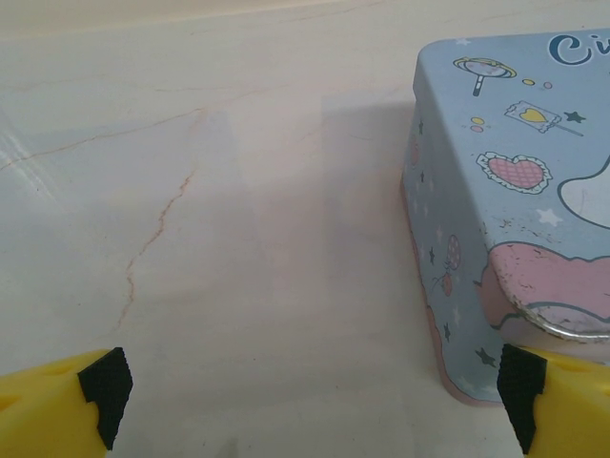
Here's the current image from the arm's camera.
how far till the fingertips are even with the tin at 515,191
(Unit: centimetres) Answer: 2.8
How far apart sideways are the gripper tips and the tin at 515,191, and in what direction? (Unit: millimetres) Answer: right: 56
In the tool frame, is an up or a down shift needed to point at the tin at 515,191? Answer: up
